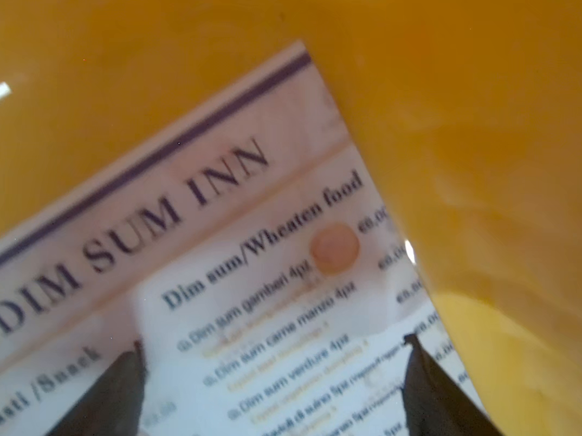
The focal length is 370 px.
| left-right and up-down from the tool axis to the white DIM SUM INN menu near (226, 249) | 0.013 m left, then 0.028 m up. |
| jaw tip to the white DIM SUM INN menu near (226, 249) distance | 0.033 m. |
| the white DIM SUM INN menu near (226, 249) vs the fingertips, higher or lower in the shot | Higher. |
